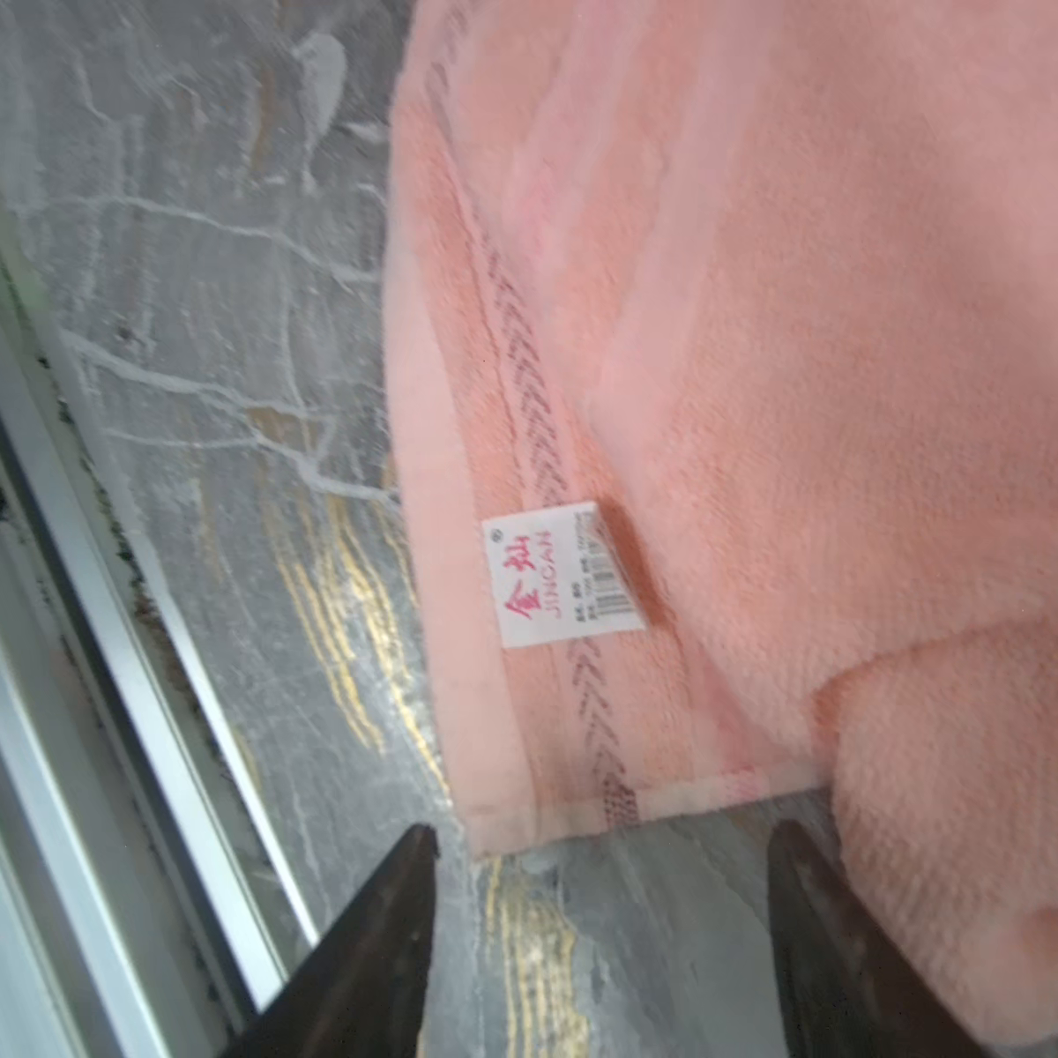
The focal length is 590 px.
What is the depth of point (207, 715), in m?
0.140
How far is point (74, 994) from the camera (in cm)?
13.5
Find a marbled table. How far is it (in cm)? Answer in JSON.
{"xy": [208, 367], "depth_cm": 14.8}
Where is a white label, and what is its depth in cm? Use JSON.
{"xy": [561, 583], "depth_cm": 13.7}
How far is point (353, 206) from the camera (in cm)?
15.1
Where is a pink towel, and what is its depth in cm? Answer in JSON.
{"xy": [987, 367], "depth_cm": 11.4}
